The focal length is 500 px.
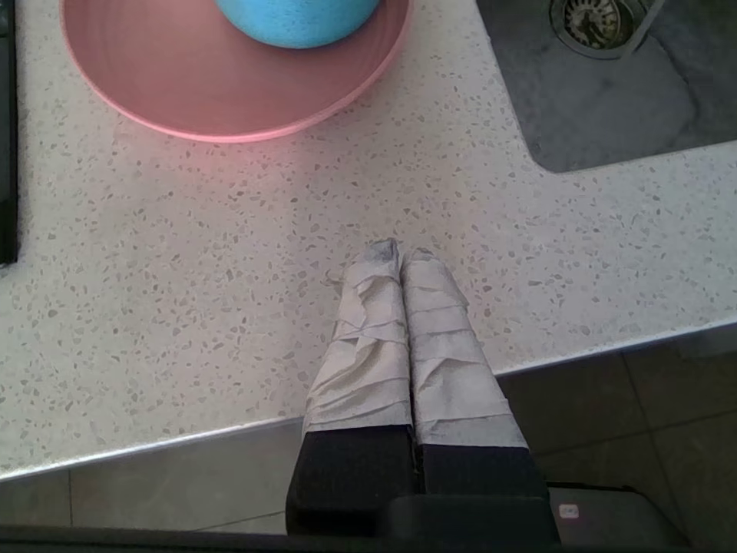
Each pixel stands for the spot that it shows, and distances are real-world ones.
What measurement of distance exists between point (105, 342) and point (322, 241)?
12.8 centimetres

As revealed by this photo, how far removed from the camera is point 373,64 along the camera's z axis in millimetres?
288

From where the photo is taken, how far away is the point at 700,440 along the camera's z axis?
3.751ft

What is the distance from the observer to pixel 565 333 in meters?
0.27

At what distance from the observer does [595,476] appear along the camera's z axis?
1106mm

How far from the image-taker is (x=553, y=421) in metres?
1.14

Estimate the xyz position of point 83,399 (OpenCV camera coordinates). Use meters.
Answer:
(-0.147, 0.063, 0.249)

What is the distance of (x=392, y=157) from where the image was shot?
294 mm

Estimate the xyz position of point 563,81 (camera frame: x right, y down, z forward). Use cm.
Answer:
(12.0, -12.1, 31.4)

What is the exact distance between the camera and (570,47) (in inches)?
12.68

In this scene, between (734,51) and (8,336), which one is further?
(734,51)

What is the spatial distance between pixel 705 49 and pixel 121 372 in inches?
15.76

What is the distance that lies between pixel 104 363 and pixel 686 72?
38.4cm

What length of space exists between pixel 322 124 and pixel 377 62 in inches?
1.85

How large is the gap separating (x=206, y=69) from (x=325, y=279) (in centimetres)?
15.1

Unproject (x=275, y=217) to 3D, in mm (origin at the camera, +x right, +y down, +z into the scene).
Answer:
(-52, -33, 281)

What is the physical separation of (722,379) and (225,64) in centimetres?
132.6

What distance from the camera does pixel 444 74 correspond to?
311 mm

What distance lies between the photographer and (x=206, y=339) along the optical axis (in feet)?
0.85
